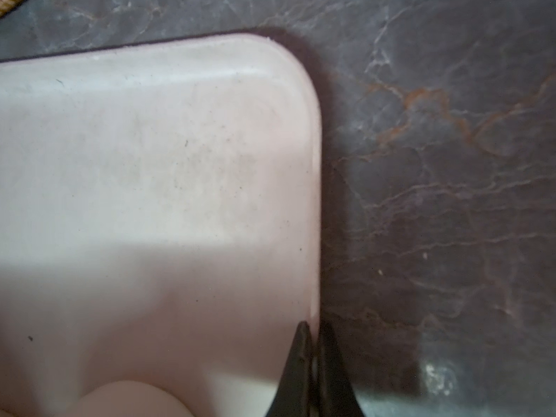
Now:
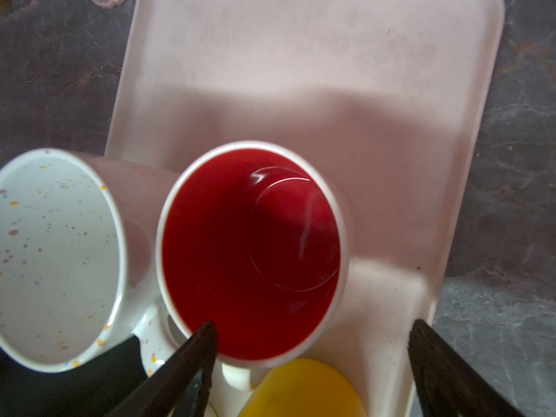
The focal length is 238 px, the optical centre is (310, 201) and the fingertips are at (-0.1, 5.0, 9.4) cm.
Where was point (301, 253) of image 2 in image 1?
out of view
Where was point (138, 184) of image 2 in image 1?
out of view
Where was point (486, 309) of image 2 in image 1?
out of view
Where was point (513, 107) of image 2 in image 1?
[416, 190]
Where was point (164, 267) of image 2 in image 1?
out of view
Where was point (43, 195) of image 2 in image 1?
out of view
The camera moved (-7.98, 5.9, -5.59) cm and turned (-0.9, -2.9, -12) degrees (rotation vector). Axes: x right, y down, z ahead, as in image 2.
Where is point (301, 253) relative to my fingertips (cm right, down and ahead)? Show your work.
Same point in image 1: out of view, so can't triangulate
Depth by eye ≈ 16.4 cm
Right of the camera ≈ -0.6 cm
Down from the camera ≈ 3.3 cm
From the fingertips = (right, down, depth) - fingertips = (-0.6, 3.3, 16.4) - (-0.1, 5.0, 9.4) = (-0.5, -1.7, 7.0) cm
If I closed now, would that point be between the fingertips? no
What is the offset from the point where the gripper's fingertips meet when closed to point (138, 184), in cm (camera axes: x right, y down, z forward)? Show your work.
Same point in image 1: out of view, so can't triangulate
Depth by eye ≈ 11.6 cm
Right of the camera = (x - centre x) × depth / focal length = (138 - 310) × 11.6 / 238 = -8.4 cm
Down from the camera = (y - centre y) × depth / focal length = (184 - 201) × 11.6 / 238 = -0.8 cm
From the fingertips = (right, down, depth) - fingertips = (-8.4, -0.8, 11.6) - (-0.1, 5.0, 9.4) = (-8.3, -5.8, 2.2) cm
If I closed now, would that point be between the fingertips? no
